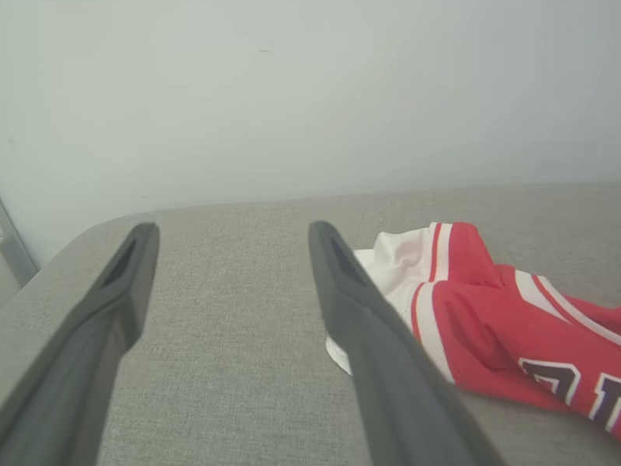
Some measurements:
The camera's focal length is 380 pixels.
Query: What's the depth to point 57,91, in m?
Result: 0.573 meters
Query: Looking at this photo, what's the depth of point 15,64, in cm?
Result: 54.7 centimeters
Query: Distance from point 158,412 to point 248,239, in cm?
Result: 19.7 centimeters
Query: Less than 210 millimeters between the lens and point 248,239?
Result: no
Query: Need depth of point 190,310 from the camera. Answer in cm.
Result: 31.0 centimeters
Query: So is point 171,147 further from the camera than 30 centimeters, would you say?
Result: yes
